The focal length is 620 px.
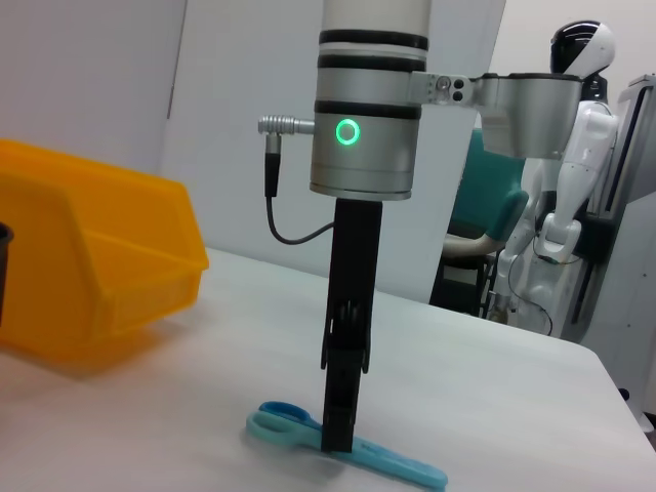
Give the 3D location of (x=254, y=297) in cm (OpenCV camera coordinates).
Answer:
(-7.1, 5.3, 66.4)

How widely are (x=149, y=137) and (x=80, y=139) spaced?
143 mm

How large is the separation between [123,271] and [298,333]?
0.545 feet

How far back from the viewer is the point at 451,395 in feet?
1.663

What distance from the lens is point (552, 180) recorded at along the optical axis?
6.229 feet

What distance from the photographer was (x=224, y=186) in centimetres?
84.2

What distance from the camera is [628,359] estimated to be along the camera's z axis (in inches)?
73.60

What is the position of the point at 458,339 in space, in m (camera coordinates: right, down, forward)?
(0.146, 0.097, 0.662)

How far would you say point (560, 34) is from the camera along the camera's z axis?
6.502ft

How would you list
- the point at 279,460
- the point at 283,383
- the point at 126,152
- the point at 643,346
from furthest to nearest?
the point at 643,346
the point at 126,152
the point at 283,383
the point at 279,460

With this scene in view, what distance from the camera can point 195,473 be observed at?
1.073 ft

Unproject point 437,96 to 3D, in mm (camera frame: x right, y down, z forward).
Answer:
(55, -72, 296)

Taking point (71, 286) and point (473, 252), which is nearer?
point (71, 286)

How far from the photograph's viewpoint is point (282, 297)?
2.250 ft

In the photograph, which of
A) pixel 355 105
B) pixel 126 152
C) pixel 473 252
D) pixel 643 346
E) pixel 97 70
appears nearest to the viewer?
pixel 355 105

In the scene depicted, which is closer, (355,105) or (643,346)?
(355,105)

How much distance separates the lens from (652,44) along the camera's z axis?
91.19 inches

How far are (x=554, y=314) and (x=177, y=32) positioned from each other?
138.5cm

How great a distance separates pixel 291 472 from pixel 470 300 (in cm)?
201.0

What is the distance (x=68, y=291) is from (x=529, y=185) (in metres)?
2.104

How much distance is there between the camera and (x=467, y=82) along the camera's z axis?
29.8cm

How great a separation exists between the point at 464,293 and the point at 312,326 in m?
1.759

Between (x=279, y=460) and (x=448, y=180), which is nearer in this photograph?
(x=279, y=460)
